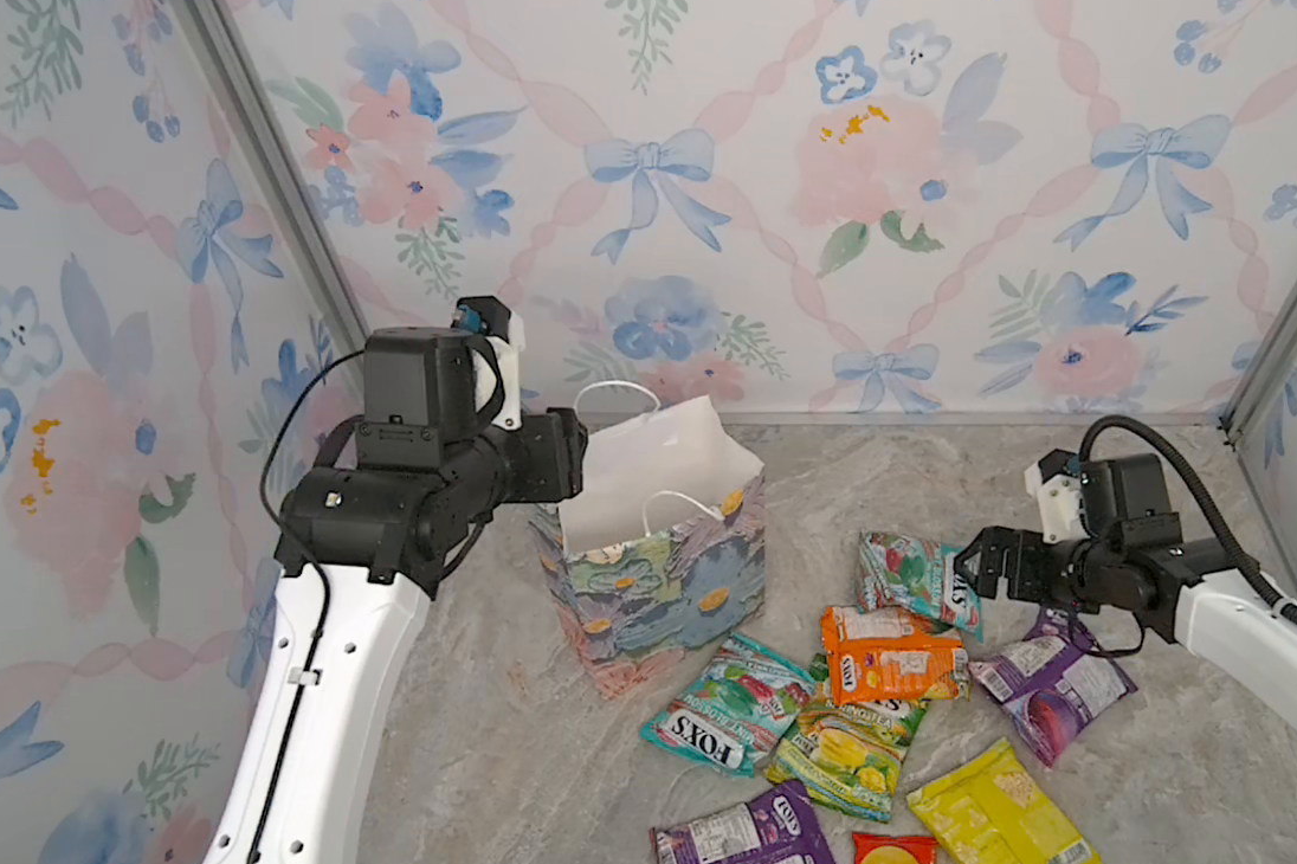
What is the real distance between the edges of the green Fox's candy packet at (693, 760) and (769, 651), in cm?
14.1
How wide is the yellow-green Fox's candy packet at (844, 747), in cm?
12.5
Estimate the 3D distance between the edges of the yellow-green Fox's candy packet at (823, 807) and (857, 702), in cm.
11.1
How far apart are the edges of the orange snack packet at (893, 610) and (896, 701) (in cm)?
10.3
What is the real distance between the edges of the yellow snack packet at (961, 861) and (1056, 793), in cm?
11.9
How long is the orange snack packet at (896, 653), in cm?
15.4
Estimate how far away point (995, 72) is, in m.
0.91
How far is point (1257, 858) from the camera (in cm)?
86.0
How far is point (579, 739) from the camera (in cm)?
93.4
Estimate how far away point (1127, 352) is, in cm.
119.3
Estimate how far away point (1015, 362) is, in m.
1.20
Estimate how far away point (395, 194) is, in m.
1.00
